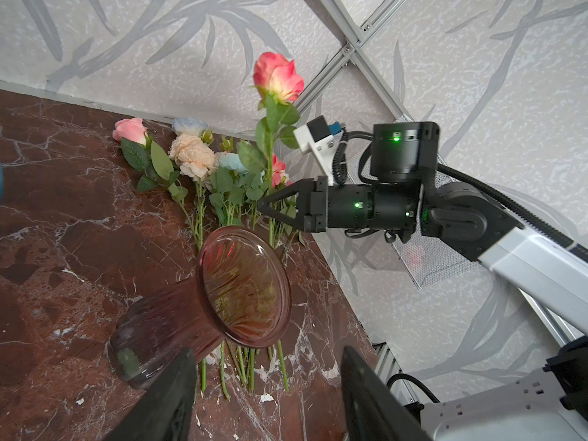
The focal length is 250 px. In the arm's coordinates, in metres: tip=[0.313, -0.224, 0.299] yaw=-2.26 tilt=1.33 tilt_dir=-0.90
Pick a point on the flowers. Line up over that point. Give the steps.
Flowers: pixel (192, 157)
Going straight down, the gripper lands at: (78, 435)
Error right in the image ≈ -0.007 m (measured parallel to the ground, though from here the point appears right of the landing spot)
Error up in the image ≈ 0.381 m
Image right, in the arm's axes = (cos(yaw), sin(yaw)) = (cos(-2.26), sin(-2.26)) = (-0.636, -0.772)
Image up, in the arm's axes = (-sin(yaw), cos(yaw)) = (0.772, -0.636)
Move = error right · image right + error up · image up = -0.007 · (-0.636, -0.772) + 0.381 · (0.772, -0.636) = (0.299, -0.237) m
Goal = tip + move = (0.313, -0.224) + (0.299, -0.237) = (0.612, -0.461) m
Length of the move = √(0.299² + (-0.237)²) = 0.382 m
Already lined up (within 0.02 m)? 0.382 ≥ 0.02, so no
